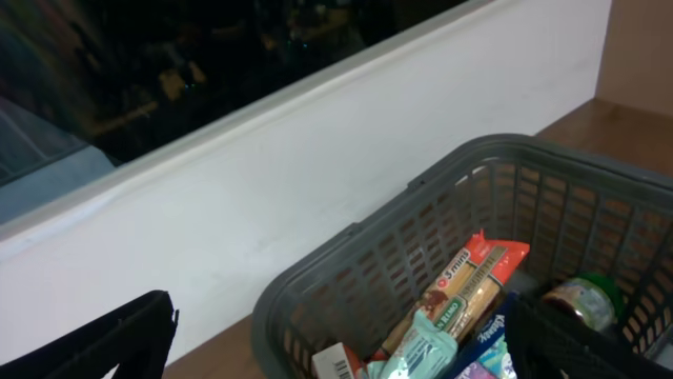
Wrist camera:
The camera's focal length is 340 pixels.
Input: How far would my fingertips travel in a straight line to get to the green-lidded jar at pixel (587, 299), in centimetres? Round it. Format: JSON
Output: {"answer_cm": 45}
